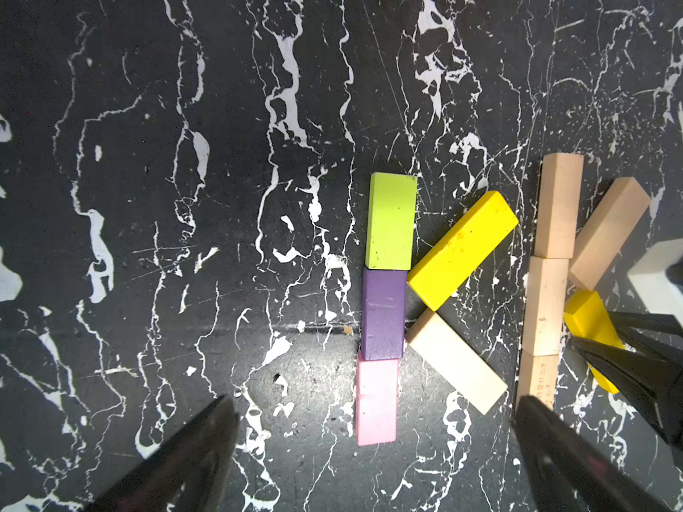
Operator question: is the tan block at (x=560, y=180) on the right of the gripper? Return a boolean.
true
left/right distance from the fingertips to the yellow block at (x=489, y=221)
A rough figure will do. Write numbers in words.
right by eight centimetres
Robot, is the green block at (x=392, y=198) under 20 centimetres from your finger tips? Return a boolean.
true
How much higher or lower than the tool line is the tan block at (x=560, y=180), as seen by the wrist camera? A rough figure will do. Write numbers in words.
up by three centimetres
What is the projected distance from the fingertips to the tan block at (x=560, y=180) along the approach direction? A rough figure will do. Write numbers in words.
sixteen centimetres
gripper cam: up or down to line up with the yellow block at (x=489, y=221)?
up
